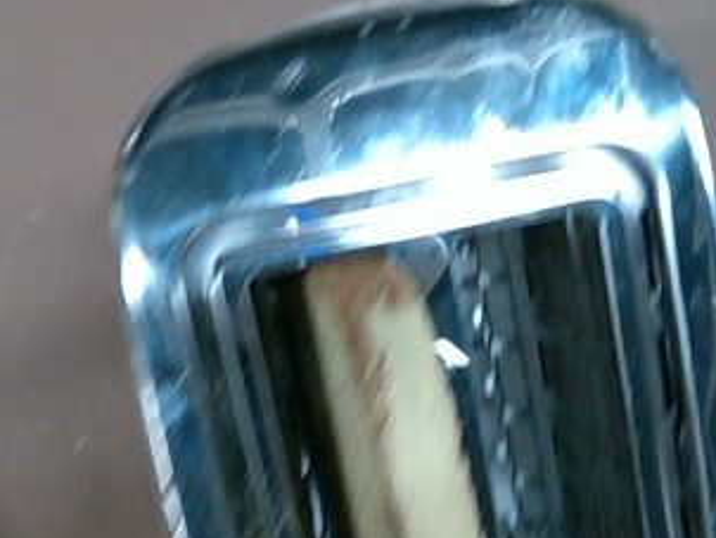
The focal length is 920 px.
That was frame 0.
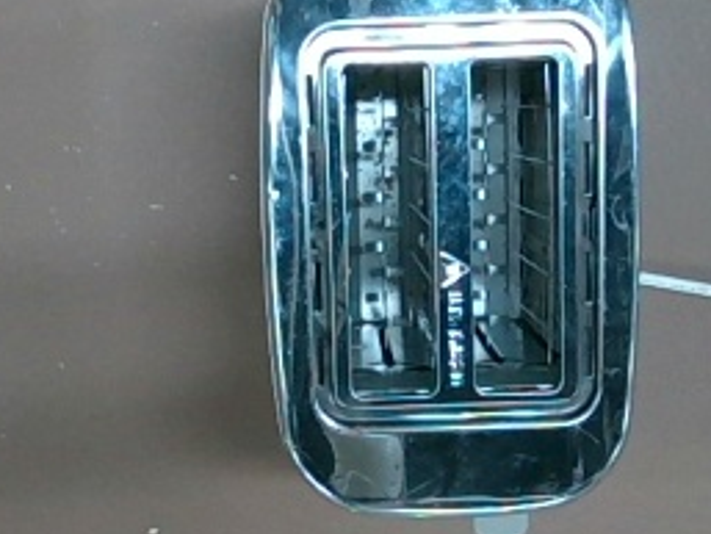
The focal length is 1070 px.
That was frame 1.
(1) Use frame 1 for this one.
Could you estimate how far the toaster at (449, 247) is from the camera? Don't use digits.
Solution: forty-five centimetres
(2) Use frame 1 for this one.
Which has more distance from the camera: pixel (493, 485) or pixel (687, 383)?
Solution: pixel (687, 383)
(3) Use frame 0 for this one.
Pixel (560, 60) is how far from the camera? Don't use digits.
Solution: twenty-two centimetres
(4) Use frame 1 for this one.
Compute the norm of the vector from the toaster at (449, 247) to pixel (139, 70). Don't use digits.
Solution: twenty-five centimetres
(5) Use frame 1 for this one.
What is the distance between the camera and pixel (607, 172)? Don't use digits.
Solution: forty-four centimetres
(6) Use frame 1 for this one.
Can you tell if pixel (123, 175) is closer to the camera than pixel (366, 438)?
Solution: no
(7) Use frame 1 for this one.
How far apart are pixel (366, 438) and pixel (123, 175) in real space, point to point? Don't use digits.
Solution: twenty-five centimetres
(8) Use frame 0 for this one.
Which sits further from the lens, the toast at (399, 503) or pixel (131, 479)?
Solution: pixel (131, 479)
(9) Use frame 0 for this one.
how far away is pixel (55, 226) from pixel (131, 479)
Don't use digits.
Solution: twelve centimetres
